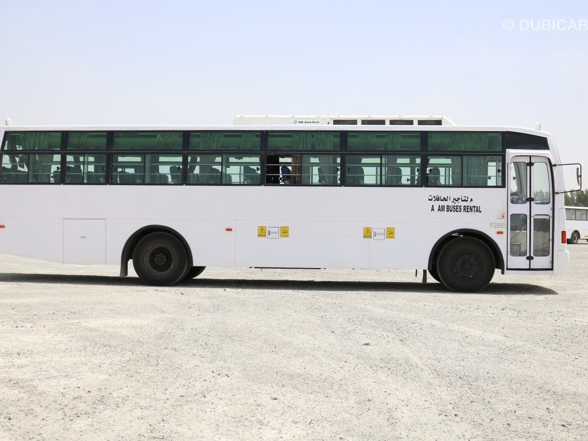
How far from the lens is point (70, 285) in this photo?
13.7 m

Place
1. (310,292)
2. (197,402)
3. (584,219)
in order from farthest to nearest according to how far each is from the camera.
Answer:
(584,219) > (310,292) > (197,402)

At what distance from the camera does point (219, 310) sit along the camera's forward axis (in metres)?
10.2

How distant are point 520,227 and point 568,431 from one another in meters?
9.32

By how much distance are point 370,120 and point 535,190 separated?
12.2 feet

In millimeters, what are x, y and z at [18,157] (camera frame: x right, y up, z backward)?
(-6228, 1426, -14646)

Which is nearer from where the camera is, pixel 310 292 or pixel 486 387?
pixel 486 387

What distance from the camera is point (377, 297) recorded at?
12236 millimetres

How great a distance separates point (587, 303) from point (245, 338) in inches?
283

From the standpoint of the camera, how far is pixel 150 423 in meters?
4.60

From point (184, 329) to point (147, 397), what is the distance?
10.1 feet

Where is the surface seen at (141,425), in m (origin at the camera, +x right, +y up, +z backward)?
(-1.07, -1.44, -4.55)

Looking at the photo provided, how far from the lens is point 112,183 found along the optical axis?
14.2 m

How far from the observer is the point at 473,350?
24.2 feet

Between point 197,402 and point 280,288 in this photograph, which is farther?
point 280,288

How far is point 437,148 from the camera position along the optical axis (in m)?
13.7

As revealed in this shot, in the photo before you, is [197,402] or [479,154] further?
[479,154]

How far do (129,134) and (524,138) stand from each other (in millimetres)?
8422

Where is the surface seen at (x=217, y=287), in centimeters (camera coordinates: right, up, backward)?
(-160, -141, -1373)

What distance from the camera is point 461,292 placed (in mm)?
13397

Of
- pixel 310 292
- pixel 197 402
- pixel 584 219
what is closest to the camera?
pixel 197 402

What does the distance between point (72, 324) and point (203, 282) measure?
6202 mm

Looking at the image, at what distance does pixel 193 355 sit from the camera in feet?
22.0
